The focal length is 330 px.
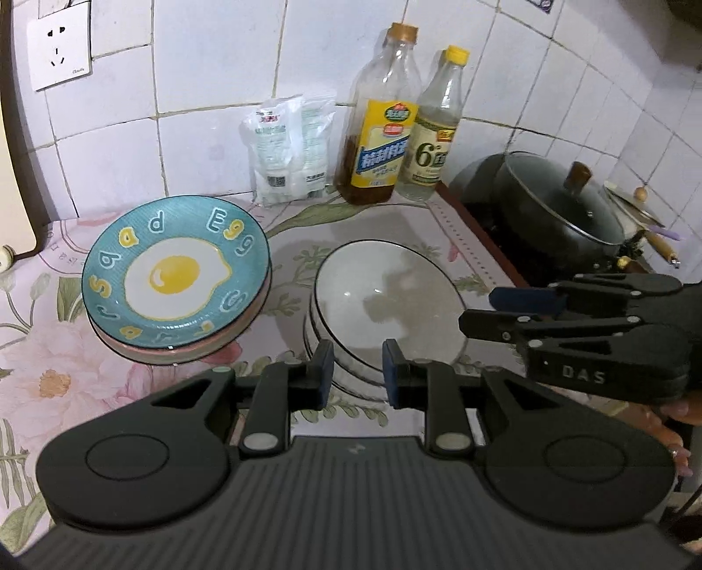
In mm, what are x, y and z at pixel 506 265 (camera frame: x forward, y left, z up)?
(436, -219, 10)

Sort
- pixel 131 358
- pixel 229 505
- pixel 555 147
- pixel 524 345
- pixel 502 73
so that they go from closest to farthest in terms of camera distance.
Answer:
pixel 229 505
pixel 524 345
pixel 131 358
pixel 502 73
pixel 555 147

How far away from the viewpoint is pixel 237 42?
283mm

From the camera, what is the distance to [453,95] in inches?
15.29

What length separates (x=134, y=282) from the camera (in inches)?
10.89

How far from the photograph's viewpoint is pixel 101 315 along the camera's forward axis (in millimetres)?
223

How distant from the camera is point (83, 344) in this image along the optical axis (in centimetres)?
23.7

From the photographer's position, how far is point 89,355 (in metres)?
0.232

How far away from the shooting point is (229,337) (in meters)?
0.248

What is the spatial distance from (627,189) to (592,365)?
1.049 meters

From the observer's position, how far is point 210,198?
0.341 metres

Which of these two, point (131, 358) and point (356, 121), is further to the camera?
point (356, 121)

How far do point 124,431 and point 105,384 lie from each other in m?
0.250

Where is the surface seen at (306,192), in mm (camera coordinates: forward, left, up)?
(418, 63, 104)

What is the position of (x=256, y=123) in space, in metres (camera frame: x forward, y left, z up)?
(0.341, 0.113, 0.173)

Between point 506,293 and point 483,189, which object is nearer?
point 506,293

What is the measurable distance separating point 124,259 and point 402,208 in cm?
37.6

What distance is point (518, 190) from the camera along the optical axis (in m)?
0.421

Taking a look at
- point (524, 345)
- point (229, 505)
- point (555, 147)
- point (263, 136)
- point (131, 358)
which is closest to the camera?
point (229, 505)

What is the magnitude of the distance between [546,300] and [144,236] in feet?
1.276

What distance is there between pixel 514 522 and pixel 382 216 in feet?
1.414

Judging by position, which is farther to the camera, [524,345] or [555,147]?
[555,147]

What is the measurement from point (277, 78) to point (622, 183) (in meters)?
1.051
